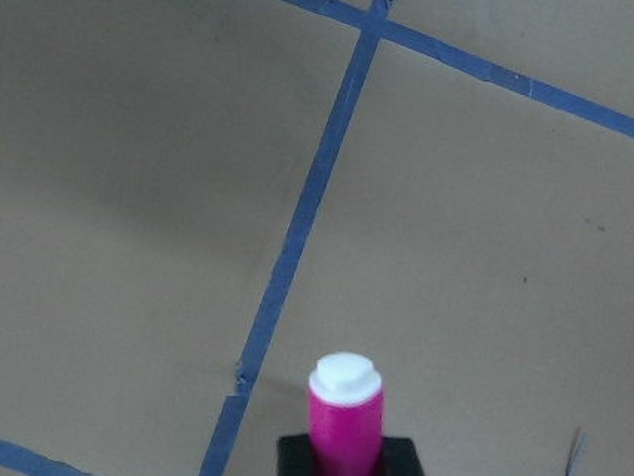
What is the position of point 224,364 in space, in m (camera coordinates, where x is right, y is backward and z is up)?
(-0.041, -0.307, -0.056)

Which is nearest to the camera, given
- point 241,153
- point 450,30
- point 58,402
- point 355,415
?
point 355,415

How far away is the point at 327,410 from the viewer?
0.469 ft

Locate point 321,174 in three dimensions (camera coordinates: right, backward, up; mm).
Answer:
(2, -326, 30)

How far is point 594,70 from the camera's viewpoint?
35.3cm

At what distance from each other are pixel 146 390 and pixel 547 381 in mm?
183

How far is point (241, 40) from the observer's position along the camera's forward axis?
331 mm

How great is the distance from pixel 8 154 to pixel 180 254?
3.55 inches

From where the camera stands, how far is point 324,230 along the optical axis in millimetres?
322

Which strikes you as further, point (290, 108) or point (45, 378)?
point (290, 108)

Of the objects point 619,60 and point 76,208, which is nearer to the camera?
point 76,208

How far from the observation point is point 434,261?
32.7cm

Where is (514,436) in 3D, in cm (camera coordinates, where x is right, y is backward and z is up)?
(9.0, -31.9, -9.1)

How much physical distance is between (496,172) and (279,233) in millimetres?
110

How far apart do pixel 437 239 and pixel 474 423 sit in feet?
0.28

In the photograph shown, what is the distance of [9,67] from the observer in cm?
31.4

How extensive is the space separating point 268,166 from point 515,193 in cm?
12.1

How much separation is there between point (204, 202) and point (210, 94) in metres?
0.05

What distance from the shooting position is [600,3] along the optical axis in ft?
1.18

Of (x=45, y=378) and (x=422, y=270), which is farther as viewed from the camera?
(x=422, y=270)

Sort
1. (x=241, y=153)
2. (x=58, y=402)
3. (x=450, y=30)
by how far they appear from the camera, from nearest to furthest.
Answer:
(x=58, y=402) → (x=241, y=153) → (x=450, y=30)

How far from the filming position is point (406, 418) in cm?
31.4

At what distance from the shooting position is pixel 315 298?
31.7 centimetres
